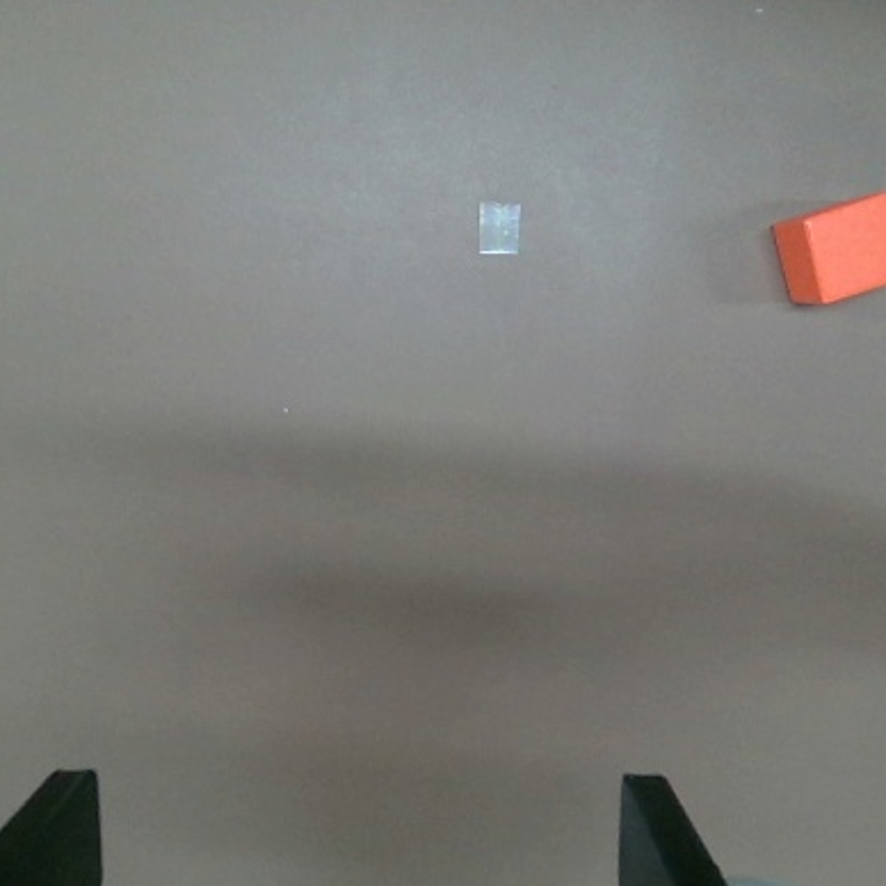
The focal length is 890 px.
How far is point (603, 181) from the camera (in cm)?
52.5
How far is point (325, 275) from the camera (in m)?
0.541
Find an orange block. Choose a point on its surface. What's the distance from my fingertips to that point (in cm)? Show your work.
Where the fingertips would meet: pixel (362, 794), depth ≈ 16.4 cm
Orange block: pixel (839, 250), depth ≈ 48.6 cm
Forward = object depth − fingertip depth = 48.6 − 16.4 = 32.2 cm
Right of the fingertips ≈ 24.3 cm
Down from the fingertips ≈ -17.8 cm
Distance = √(forward² + right² + down²) = √(32.2² + 24.3² + (-17.8)²) = 44.1 cm
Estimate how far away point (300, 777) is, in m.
0.612
